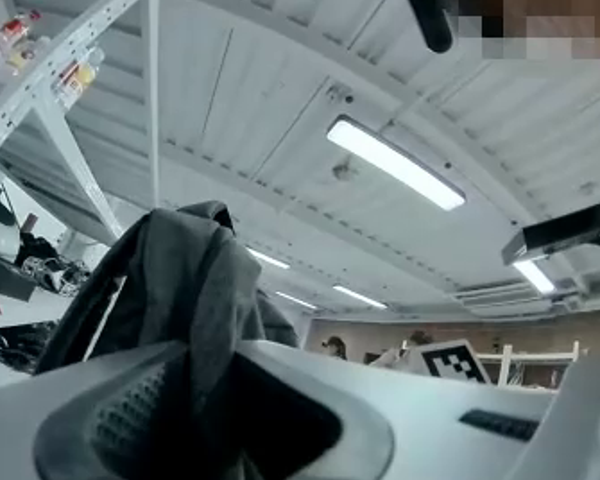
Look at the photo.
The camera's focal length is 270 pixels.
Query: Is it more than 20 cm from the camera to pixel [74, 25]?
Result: Yep.
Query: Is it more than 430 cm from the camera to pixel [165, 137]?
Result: Nope.
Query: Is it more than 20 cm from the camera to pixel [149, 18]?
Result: Yep.
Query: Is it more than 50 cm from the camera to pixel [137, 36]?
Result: Yep.
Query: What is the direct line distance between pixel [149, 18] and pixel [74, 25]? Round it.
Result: ~33 cm
